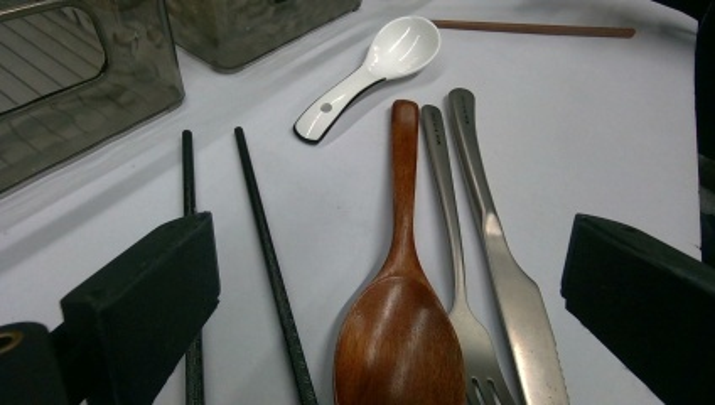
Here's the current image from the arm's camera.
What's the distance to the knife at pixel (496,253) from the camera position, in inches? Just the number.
6.4
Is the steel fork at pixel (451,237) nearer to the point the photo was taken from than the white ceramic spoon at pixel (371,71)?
yes
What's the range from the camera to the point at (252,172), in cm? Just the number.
16.9
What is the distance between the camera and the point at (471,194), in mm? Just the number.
185
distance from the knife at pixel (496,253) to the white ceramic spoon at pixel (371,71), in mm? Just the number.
129
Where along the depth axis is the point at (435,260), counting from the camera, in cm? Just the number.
15.8
